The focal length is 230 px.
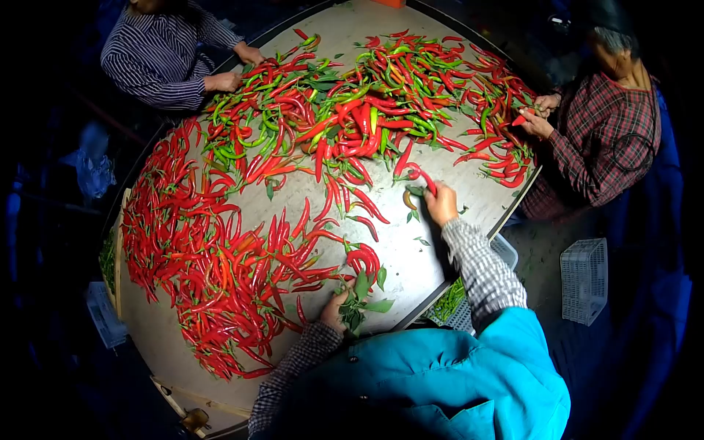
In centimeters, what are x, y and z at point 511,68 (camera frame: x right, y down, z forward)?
(66.2, -64.6, 60.0)

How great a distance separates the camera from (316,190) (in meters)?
0.61

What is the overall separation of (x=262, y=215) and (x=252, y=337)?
0.36 metres

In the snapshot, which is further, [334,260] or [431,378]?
[334,260]

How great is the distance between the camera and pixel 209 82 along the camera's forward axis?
54.7cm

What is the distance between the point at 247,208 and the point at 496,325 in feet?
2.17

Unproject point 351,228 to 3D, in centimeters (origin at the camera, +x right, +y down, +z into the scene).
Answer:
(-0.7, 1.5, 59.3)

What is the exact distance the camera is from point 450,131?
1.982 feet

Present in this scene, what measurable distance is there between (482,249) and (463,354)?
0.753ft

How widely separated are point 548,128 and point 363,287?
655 mm

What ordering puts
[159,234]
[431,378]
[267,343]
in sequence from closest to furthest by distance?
[431,378]
[267,343]
[159,234]

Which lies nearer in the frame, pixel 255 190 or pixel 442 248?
pixel 442 248

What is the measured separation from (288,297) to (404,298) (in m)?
0.31

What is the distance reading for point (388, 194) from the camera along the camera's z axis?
0.59 metres

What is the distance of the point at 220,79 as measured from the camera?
56.8cm

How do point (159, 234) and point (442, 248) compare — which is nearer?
point (442, 248)

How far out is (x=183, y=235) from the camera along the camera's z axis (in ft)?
1.97

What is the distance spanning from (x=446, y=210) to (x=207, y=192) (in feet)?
2.30

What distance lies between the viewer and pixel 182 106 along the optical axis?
52.7 centimetres

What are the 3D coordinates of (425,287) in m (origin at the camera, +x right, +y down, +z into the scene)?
(0.190, 0.172, 0.560)

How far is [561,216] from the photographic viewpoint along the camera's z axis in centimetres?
55.5

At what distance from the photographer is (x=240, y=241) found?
60.5 cm

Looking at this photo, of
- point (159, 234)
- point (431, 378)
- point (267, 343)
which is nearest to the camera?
point (431, 378)
